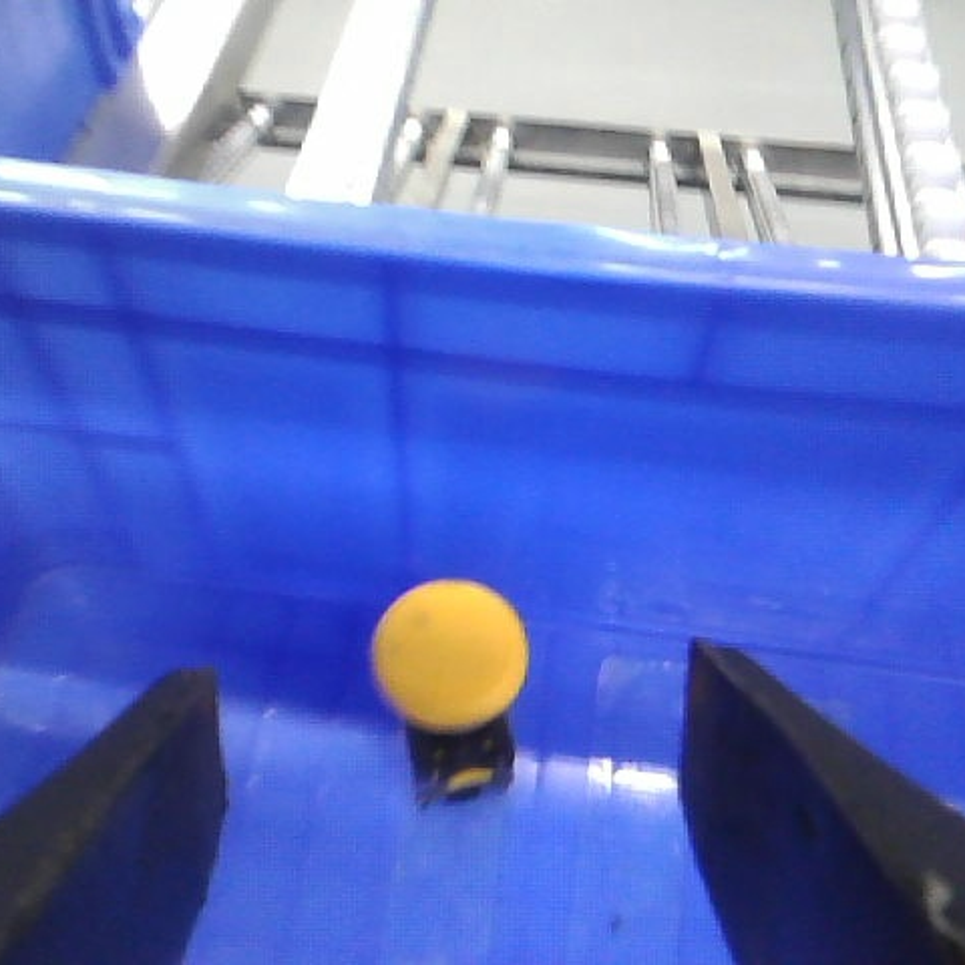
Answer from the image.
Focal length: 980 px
**Question:** Determine whether the yellow button at (x=449, y=648) is narrower than 0.7 in. Reply YES or NO.
**Answer:** NO

**Question:** how far apart the blue crate at (x=131, y=427) and the yellow button at (x=449, y=648)
Measure in inches.
**Answer:** About 4.0 in, straight-line.

